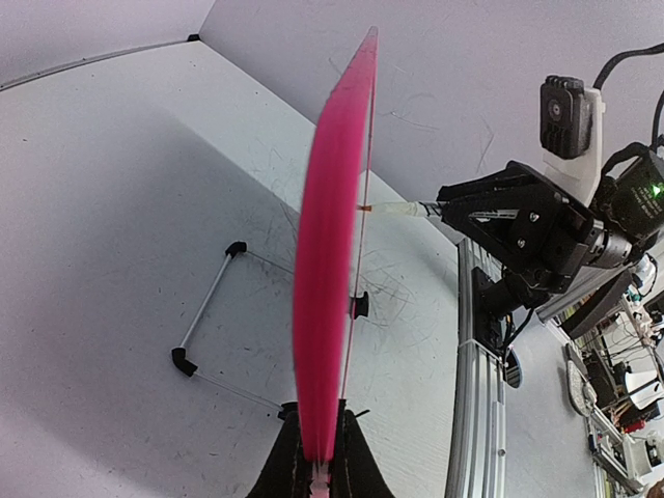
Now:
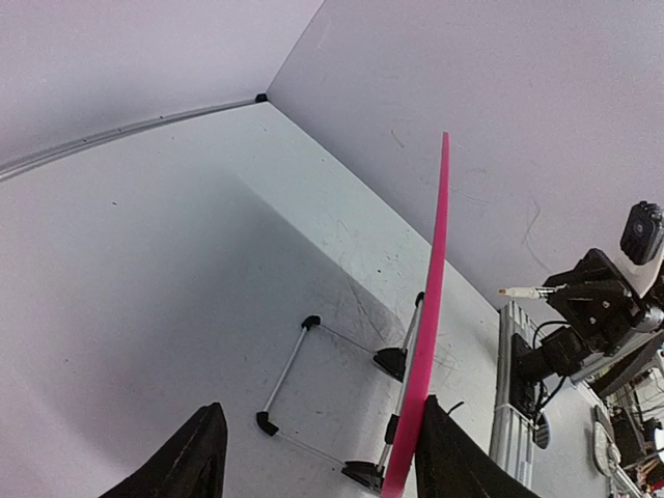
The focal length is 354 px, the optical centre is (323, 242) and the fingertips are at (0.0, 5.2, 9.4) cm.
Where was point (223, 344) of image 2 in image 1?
[134, 276]
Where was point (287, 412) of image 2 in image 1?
[209, 349]
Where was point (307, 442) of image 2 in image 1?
[234, 383]
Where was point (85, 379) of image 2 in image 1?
out of view
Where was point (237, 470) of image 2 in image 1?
[150, 418]
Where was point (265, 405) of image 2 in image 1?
[181, 340]
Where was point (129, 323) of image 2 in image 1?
[32, 260]
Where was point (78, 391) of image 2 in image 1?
out of view
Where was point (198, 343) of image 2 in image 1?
[106, 276]
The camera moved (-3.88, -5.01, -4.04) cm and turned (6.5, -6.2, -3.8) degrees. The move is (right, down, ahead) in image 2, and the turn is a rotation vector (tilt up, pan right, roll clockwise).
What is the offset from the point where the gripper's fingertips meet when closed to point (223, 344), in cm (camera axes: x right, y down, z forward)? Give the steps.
Same point in image 1: (134, 276)
Lens distortion: too large to triangulate
Depth by eye ≈ 33.2 cm
Right of the camera ≈ -9.9 cm
Down from the camera ≈ 10.1 cm
Offset = (right, down, depth) - fingertips = (-9.9, 10.1, 33.2) - (0.0, 5.2, 9.4) = (-9.9, 4.9, 23.8) cm
Between the fingers? no
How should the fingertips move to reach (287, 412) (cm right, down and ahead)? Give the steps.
Same point in image 1: (209, 349)
Lens distortion: too large to triangulate
Depth by eye ≈ 32.2 cm
Right of the camera ≈ -3.5 cm
Down from the camera ≈ 16.8 cm
Offset = (right, down, depth) - fingertips = (-3.5, 16.8, 32.2) - (0.0, 5.2, 9.4) = (-3.5, 11.6, 22.8) cm
Between the fingers? no
